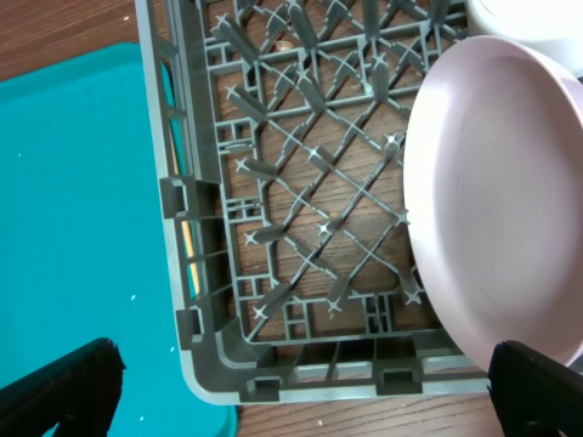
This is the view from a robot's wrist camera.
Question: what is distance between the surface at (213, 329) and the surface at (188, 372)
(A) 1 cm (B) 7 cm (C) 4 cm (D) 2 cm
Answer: (C) 4 cm

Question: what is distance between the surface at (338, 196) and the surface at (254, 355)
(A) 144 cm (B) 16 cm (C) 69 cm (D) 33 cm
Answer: (B) 16 cm

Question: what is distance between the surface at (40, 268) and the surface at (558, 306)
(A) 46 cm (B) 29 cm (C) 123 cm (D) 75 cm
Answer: (A) 46 cm

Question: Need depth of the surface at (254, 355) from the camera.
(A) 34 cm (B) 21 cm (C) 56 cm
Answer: (A) 34 cm

